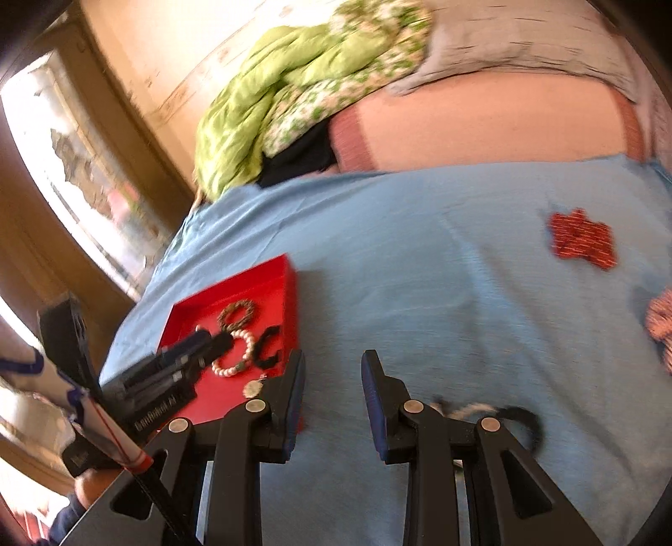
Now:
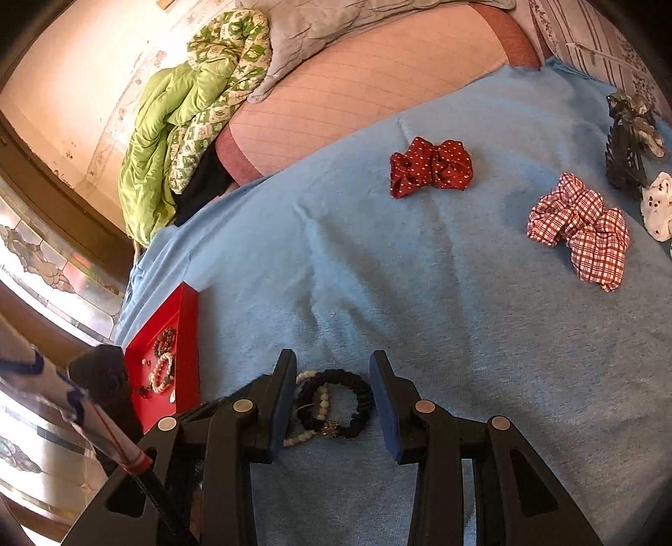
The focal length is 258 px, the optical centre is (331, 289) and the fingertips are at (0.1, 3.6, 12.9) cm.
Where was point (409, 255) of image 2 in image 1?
[569, 315]
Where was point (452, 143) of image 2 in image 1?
[603, 226]
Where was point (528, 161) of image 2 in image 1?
[643, 261]
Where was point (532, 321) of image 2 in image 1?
[643, 397]
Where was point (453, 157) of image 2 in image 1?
[604, 240]
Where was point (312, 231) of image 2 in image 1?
[470, 255]
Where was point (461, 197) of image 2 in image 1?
[602, 276]
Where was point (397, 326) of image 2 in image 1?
[564, 378]
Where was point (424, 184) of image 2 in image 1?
[583, 255]
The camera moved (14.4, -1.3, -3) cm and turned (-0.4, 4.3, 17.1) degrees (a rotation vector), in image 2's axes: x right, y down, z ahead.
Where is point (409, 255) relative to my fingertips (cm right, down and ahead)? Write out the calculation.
Same point in image 1: (569, 315)
Lens distortion: too large to triangulate
Depth: about 21.1 cm
Right of the camera: about 6.6 cm
Down from the camera: about -2.9 cm
From the fingertips = (right, down, depth) - fingertips = (6.6, -2.9, 21.1) - (0.1, 3.6, 12.9) = (6.5, -6.5, 8.2) cm
Between the fingers? no
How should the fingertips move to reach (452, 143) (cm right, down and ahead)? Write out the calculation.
Same point in image 1: (603, 226)
Lens distortion: too large to triangulate
Depth: about 20.9 cm
Right of the camera: about 12.3 cm
Down from the camera: about -14.8 cm
From the fingertips = (right, down, depth) - fingertips = (12.3, -14.8, 20.9) - (0.1, 3.6, 12.9) = (12.2, -18.4, 8.0) cm
Between the fingers? no
